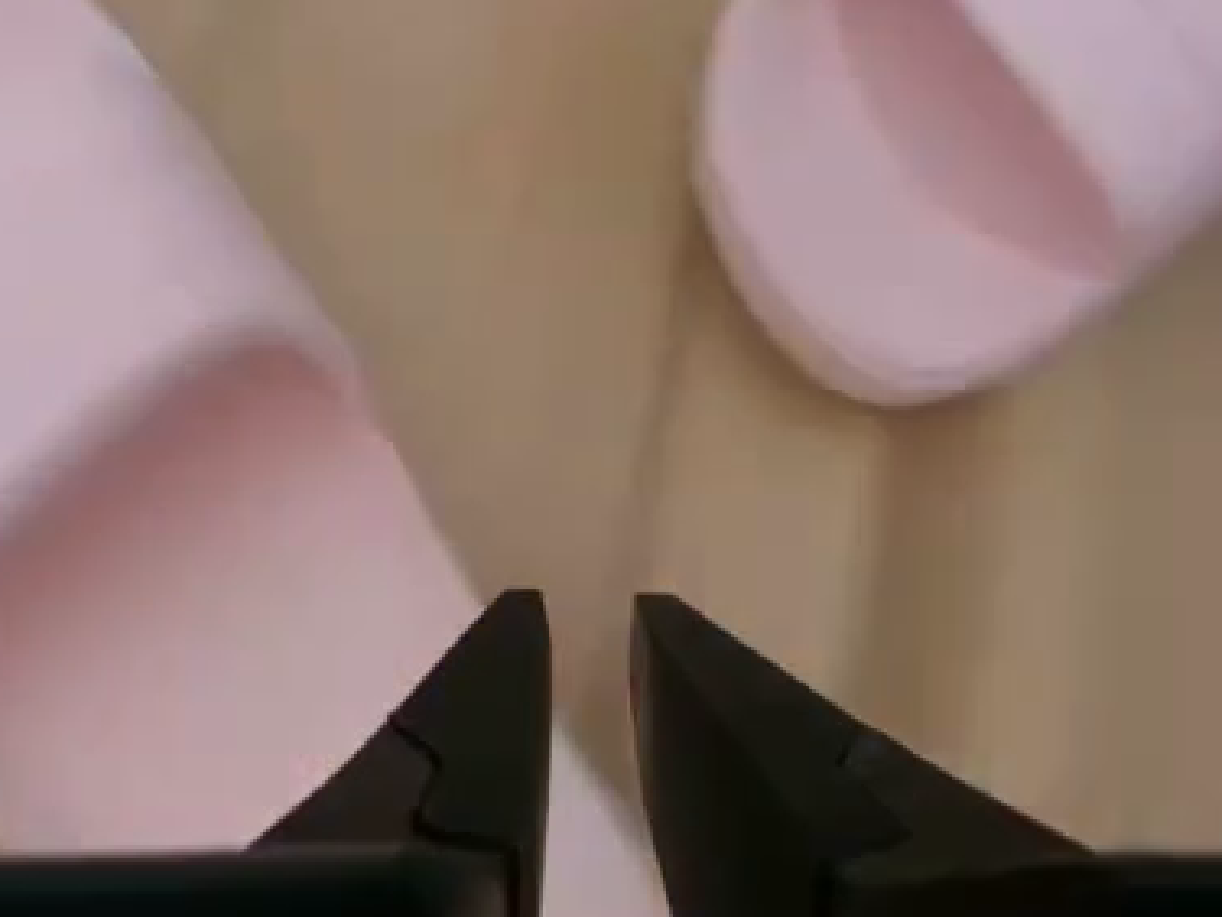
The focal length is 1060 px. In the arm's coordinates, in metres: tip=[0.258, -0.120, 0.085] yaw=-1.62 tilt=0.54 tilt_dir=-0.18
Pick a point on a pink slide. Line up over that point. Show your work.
Pink slide: at (1035, 50)
Spot straight below the gripper: (515, 658)
Offset right in the picture: about 0.088 m
Offset up in the picture: about 0.104 m
Picture right, in the arm's axes = (cos(yaw), sin(yaw)) = (cos(-1.62), sin(-1.62)) = (-0.049, -0.999)
Picture up, in the arm's axes = (-sin(yaw), cos(yaw)) = (0.999, -0.049)
Move = offset right * picture right + offset up * picture up = 0.088 * (-0.049, -0.999) + 0.104 * (0.999, -0.049) = (0.100, -0.093) m
Target = tip + move = (0.258, -0.120) + (0.100, -0.093) = (0.358, -0.213) m
Distance to move = sqrt(0.100^2 + (-0.093)^2) = 0.137 m
Lined up before the move (within 0.02 m)? 0.137 >= 0.02, so no
